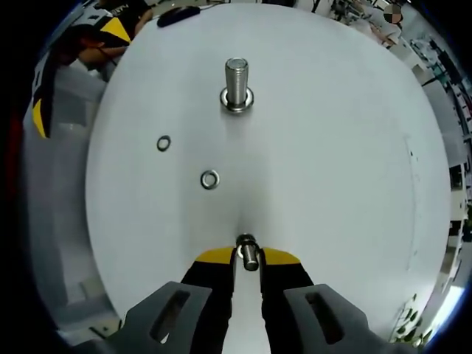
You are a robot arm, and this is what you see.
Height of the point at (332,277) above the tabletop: 0 mm
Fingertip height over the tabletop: 22 mm
